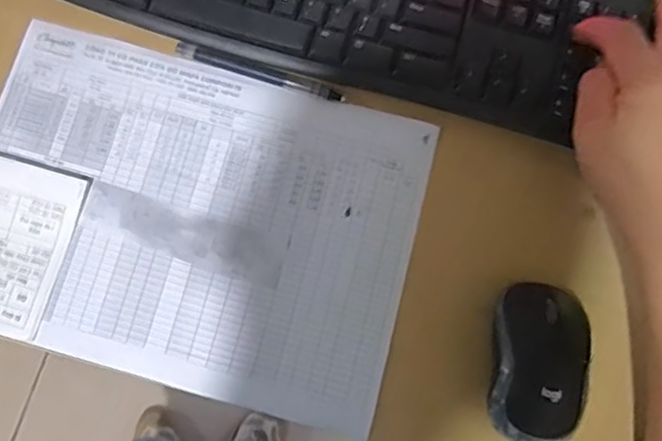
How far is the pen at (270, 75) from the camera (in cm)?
44.2
